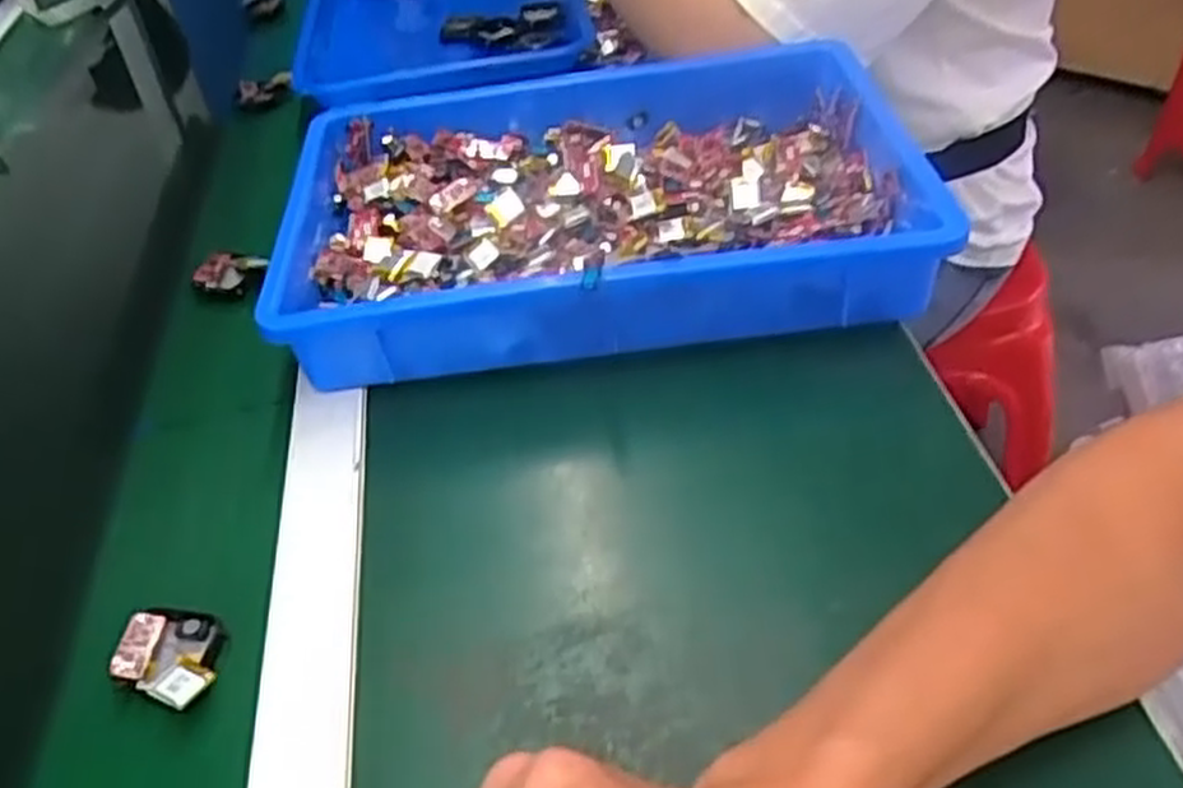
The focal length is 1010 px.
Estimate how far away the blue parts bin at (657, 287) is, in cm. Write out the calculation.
Opposite edges: (255, 305), (969, 219)
Physical size ≈ 44.7 cm
Size in the image = √((969 − 255)² + (305 − 219)²) = 719 px
Distance = focal length × physical size / size in the image = 1010 × 44.7 / 719 = 62.8 cm
